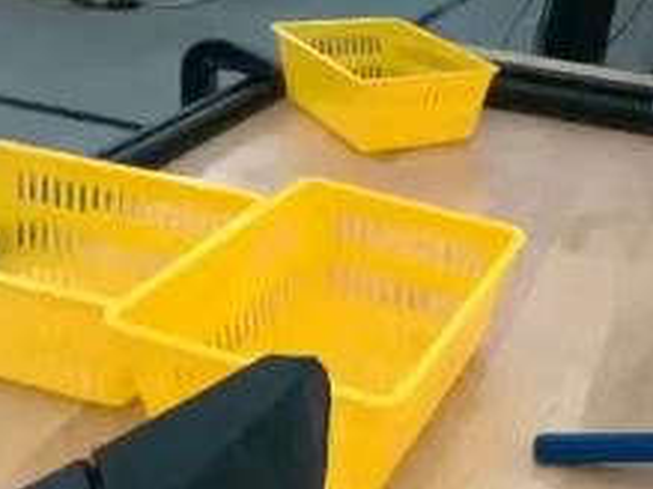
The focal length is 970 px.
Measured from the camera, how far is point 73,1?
4.392 metres

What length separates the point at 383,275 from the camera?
0.463 metres

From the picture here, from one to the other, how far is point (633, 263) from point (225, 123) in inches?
12.18

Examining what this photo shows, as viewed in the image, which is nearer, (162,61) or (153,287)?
(153,287)

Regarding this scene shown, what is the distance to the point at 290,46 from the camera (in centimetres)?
71.8

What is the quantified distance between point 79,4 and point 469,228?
418.7cm

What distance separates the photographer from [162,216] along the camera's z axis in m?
0.476

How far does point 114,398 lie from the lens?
1.308ft

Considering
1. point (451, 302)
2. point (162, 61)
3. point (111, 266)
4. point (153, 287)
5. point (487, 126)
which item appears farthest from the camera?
point (162, 61)

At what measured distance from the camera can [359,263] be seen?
467 millimetres

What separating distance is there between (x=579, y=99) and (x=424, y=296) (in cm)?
35.0

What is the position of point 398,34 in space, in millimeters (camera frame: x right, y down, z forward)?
(59, -169, 774)

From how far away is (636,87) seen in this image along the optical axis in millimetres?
772

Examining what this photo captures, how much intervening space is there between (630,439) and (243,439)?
311 mm

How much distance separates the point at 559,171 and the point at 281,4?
4.024 metres

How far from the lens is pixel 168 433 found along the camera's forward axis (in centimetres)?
8.4

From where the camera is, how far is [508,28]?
13.662 feet

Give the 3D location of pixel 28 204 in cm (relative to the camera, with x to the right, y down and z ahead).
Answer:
(-14.0, -2.0, 50.3)

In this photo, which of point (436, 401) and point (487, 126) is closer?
point (436, 401)

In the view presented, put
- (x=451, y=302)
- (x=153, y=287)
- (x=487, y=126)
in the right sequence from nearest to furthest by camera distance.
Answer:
(x=153, y=287), (x=451, y=302), (x=487, y=126)

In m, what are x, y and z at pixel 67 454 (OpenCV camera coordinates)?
(-0.092, 0.077, 0.382)

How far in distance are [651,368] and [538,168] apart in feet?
0.810

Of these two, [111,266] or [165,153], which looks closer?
[111,266]
